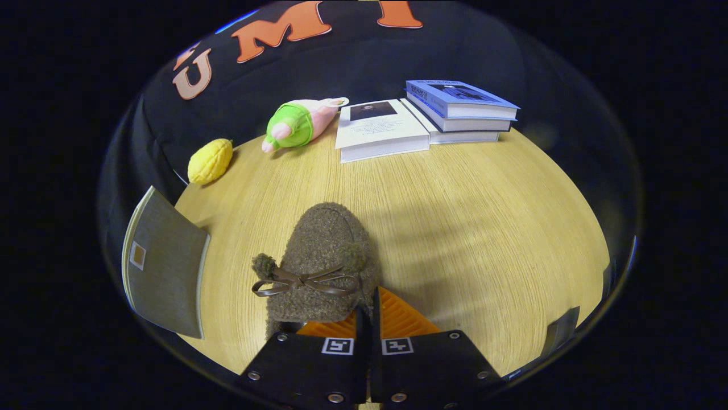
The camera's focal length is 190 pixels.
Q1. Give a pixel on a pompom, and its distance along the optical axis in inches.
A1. [264, 265], 4.4 inches

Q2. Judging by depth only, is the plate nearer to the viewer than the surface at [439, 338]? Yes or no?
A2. No plate in this image.

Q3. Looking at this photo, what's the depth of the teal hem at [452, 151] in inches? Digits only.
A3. Not in the image.

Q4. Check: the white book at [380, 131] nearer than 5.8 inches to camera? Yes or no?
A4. No.

